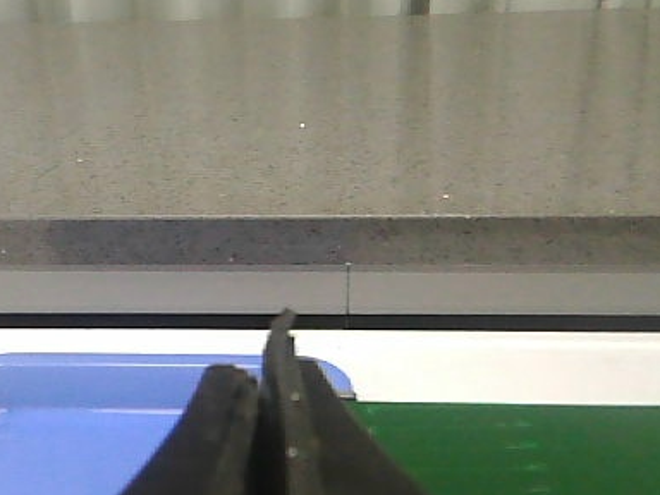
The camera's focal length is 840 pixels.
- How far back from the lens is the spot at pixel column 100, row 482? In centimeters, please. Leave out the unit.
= 48.4
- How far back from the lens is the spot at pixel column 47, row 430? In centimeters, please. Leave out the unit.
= 52.5
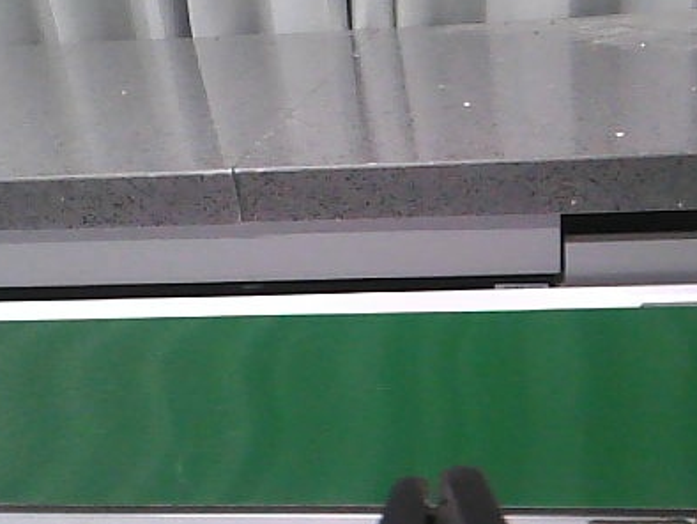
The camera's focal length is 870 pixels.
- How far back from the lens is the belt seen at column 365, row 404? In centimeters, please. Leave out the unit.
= 36.3
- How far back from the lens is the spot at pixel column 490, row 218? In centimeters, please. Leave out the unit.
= 60.3
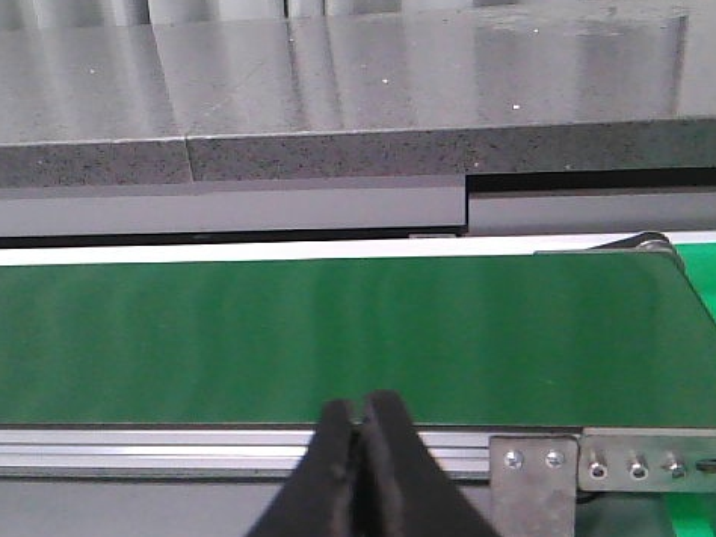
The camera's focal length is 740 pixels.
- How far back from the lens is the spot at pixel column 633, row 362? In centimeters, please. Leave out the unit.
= 33.0
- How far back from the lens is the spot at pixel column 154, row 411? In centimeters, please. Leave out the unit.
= 32.1
